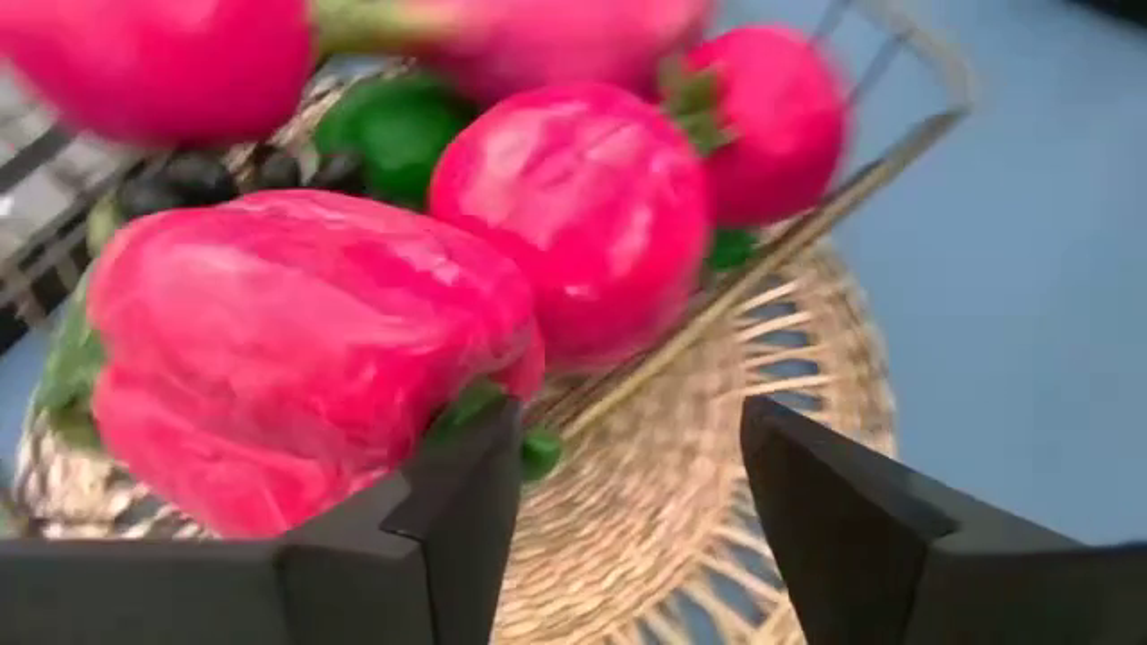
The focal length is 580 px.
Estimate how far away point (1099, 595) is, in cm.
4.0
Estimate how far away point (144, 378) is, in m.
0.109
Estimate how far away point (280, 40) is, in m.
0.159
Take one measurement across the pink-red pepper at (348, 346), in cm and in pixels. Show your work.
Actual size ≈ 8.9 cm
Endpoints: (93, 400), (533, 308)
Size in the image = sqrt((533 - 93)^2 + (400 - 308)^2) = 450 px
